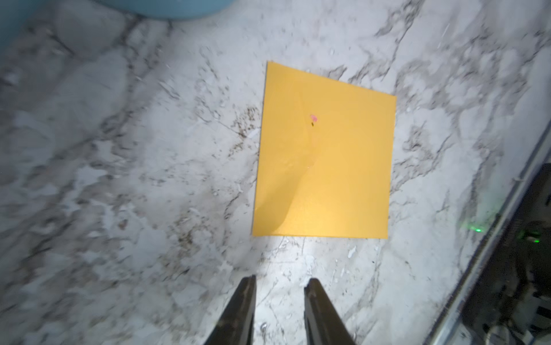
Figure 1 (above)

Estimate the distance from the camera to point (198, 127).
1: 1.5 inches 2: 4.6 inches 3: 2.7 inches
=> 2
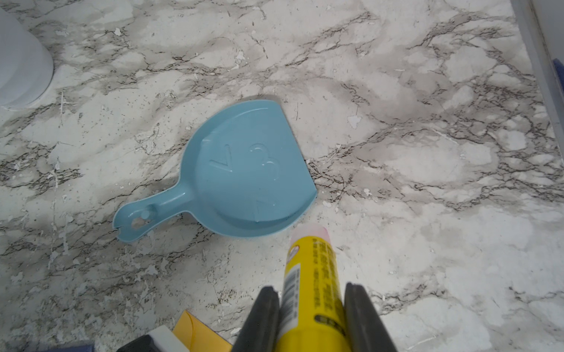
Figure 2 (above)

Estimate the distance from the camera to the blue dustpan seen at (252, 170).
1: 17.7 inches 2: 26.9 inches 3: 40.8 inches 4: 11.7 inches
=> 4
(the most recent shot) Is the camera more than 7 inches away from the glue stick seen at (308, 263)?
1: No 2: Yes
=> 1
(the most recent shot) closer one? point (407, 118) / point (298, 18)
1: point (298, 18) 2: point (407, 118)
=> 2
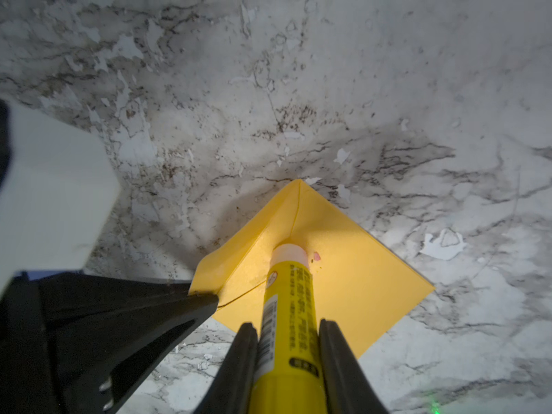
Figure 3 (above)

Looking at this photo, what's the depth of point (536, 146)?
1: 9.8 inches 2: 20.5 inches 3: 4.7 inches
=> 3
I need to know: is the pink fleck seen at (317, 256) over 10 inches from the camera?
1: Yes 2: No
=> 2
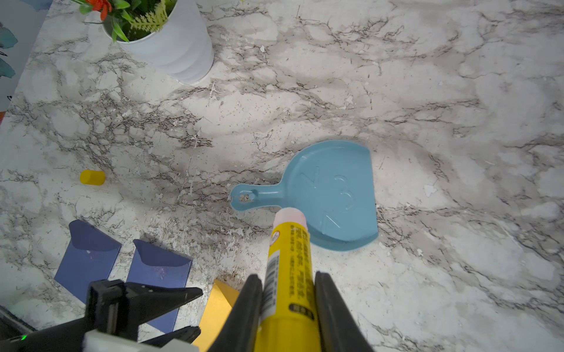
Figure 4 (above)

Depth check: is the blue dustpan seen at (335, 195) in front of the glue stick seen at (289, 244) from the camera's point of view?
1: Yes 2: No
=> 2
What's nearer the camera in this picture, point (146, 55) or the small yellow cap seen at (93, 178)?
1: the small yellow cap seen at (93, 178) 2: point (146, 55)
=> 2
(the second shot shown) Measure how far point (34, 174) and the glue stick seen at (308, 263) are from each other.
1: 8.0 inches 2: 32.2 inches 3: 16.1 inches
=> 3
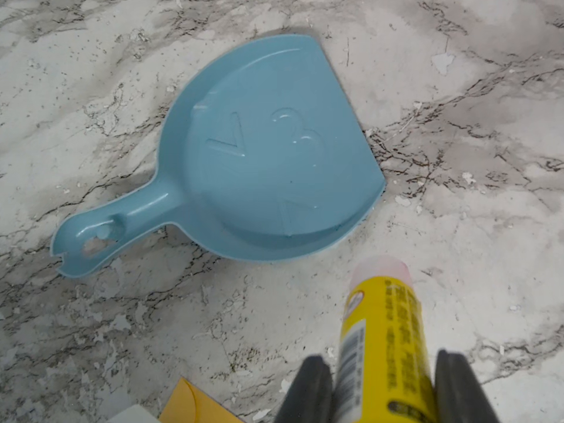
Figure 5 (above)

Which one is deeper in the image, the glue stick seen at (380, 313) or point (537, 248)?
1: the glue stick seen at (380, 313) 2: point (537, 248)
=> 2
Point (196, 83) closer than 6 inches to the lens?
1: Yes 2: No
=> 2
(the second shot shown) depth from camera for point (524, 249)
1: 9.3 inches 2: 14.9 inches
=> 1
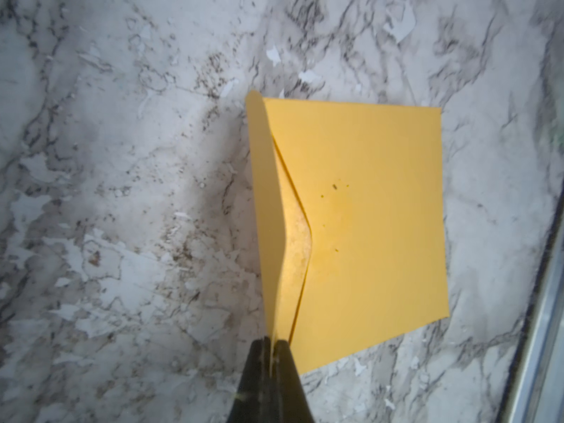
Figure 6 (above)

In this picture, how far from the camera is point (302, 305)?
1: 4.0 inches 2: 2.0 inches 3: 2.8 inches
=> 1
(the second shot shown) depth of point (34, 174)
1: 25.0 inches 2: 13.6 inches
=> 2
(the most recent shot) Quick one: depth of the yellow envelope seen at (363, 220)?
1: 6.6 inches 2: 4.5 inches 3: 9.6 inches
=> 2
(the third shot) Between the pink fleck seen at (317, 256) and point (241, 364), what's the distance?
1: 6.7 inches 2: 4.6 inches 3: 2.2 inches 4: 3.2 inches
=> 4
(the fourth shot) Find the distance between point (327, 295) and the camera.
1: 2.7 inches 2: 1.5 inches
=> 1
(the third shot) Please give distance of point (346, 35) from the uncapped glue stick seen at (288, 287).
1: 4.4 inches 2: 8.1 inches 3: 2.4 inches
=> 1
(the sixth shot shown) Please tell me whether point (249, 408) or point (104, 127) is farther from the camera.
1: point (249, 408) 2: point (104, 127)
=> 2
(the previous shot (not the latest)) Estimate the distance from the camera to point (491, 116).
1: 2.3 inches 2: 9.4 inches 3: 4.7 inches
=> 2
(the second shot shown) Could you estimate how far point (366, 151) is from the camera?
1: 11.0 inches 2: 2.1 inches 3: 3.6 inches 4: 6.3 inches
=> 1
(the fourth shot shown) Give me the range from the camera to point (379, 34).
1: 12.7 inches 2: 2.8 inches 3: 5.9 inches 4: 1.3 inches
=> 1
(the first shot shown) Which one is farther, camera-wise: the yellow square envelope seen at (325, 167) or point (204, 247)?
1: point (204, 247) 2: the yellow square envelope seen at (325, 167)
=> 2
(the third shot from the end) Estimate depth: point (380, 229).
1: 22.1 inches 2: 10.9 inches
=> 2
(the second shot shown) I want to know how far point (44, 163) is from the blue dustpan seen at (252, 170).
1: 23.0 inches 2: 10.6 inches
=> 2
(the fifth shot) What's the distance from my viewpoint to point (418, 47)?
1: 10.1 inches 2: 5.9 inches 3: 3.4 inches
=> 1
